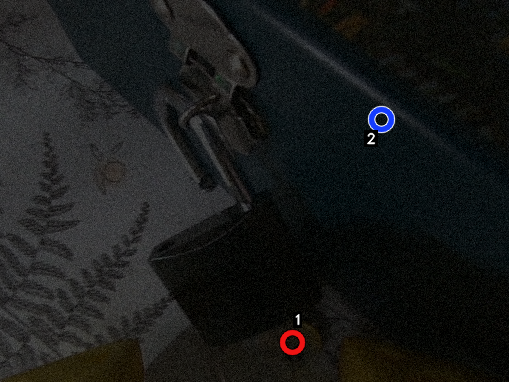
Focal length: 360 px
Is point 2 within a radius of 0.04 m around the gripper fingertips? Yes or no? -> no
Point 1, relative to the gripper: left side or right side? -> right
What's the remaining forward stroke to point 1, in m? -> 0.005 m
